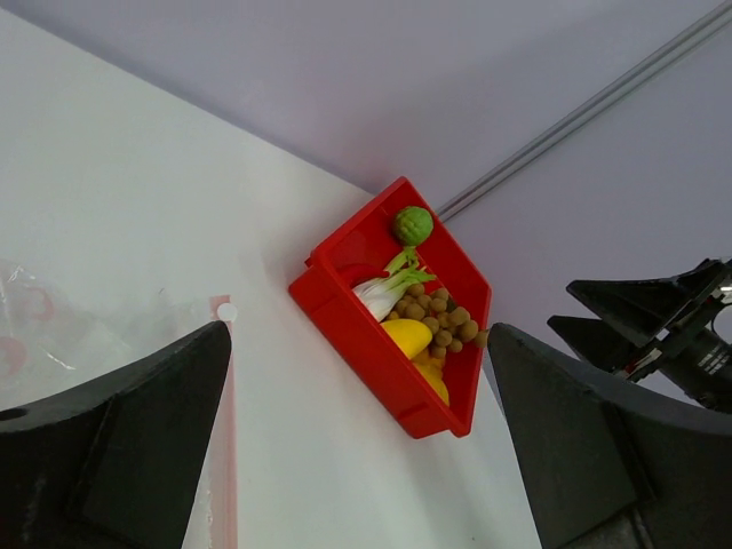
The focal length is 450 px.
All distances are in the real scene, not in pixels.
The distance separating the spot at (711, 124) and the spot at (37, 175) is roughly 961 millimeters.
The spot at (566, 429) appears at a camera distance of 95 millimeters.
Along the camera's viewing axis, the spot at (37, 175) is 376 millimeters out.
